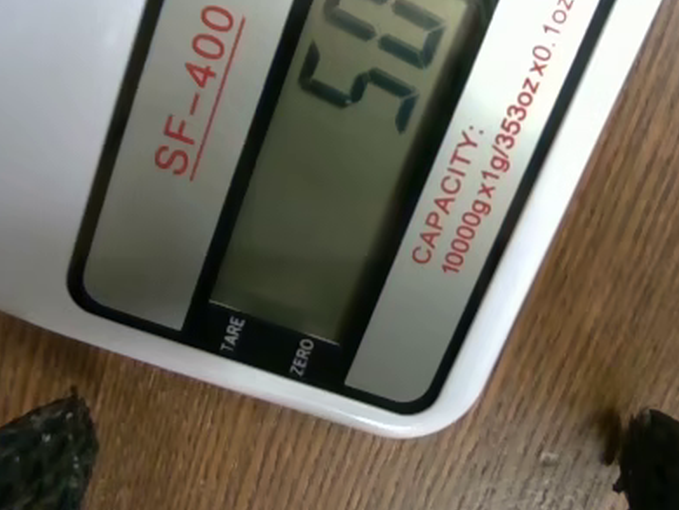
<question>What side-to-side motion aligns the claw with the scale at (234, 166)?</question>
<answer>Left 0.017m</answer>
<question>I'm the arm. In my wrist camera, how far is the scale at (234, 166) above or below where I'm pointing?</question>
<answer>Up 0.047m</answer>
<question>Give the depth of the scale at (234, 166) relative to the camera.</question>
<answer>0.075m</answer>
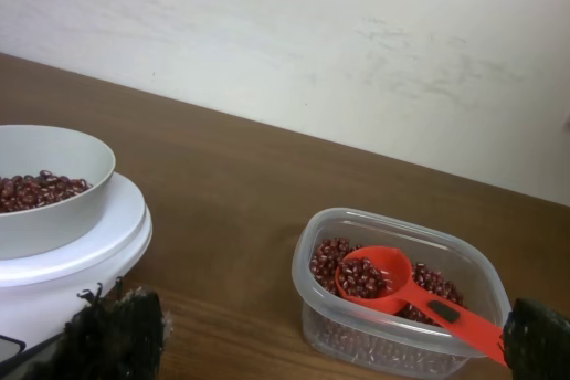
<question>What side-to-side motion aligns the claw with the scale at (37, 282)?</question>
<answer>Left 0.200m</answer>
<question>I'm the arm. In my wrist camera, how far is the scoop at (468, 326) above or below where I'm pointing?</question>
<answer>Down 0.103m</answer>
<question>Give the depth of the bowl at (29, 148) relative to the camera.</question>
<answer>0.290m</answer>
